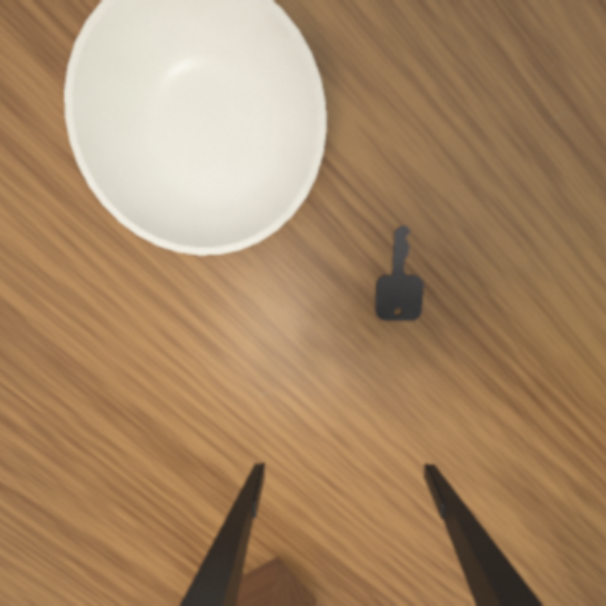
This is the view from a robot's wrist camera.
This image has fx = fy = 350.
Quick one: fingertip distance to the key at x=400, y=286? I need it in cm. 9.3
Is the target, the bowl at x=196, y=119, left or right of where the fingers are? left
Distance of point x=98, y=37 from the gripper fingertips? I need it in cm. 19.8
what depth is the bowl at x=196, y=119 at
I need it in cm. 16.6
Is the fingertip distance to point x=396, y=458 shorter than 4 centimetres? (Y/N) N.
